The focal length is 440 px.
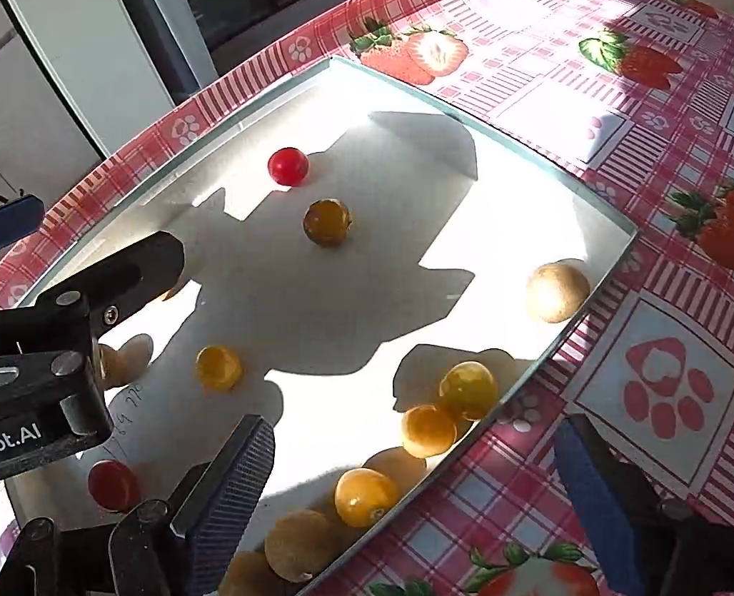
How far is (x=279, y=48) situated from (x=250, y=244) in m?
0.136

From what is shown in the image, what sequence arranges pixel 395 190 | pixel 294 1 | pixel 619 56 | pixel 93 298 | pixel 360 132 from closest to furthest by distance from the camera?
pixel 93 298 < pixel 395 190 < pixel 360 132 < pixel 619 56 < pixel 294 1

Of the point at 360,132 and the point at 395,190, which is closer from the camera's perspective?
the point at 395,190

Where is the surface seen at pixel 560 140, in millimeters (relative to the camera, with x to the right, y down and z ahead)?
(111, -93, 226)

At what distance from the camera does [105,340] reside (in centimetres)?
20.6

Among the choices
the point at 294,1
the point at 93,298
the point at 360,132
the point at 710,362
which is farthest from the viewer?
the point at 294,1

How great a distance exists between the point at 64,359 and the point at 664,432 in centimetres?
19.6

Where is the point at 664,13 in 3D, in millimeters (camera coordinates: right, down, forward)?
(297, -302, 304)

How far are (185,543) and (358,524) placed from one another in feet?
0.267

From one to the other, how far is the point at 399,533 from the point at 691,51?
1.401ft

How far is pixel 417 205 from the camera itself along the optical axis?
211 mm

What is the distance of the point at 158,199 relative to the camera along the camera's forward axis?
0.741ft

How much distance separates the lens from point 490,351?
16.9cm

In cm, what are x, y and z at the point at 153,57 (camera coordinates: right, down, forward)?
(-65.2, -70.9, 105.4)

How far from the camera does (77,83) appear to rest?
934mm

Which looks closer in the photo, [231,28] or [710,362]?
[710,362]

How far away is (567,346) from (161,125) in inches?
9.70

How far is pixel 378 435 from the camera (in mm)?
161

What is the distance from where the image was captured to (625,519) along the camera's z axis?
2.60 inches

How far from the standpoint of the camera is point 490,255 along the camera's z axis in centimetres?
19.1

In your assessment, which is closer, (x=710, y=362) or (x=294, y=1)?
(x=710, y=362)

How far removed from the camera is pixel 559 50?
0.277m

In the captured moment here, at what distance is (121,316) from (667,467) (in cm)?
19.5
